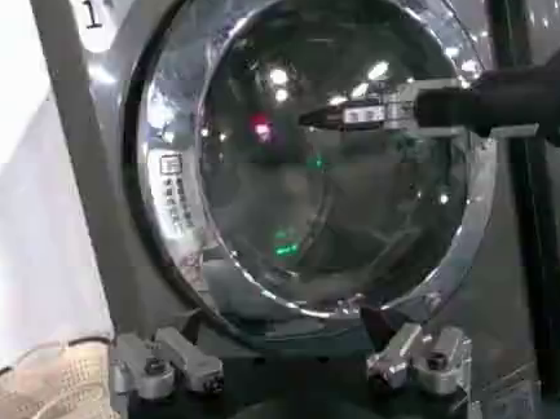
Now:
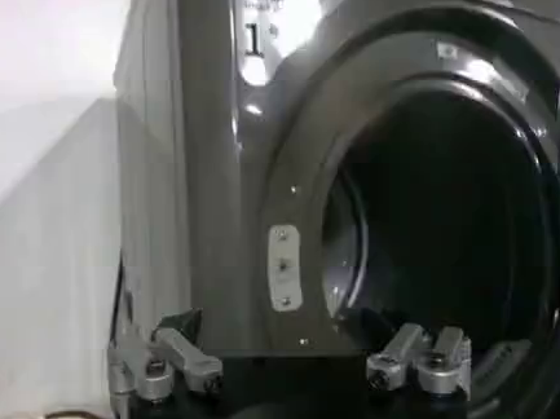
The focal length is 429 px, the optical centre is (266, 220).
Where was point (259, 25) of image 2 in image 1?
[93, 0]
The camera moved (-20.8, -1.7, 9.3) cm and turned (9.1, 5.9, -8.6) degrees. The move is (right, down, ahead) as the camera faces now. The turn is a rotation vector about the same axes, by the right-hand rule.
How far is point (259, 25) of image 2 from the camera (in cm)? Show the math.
Match in image 1: (93, 0)
Lens distortion: small
Without the rotation = (93, 0) rotated by (-9.1, -5.9, 8.6) degrees = (83, 48)
Shift in x = 83 - 259 = -176 px
Pixels from centre = 83 - 266 = -183 px
Depth = (focal length × move right - pixels from centre × move ahead) / shift = (429 × (-20.8) - (-183) × 9.3) / (-176) = (-8923.2 - (-1701.9)) / (-176) = -7221.3 / (-176) = 41.0 cm
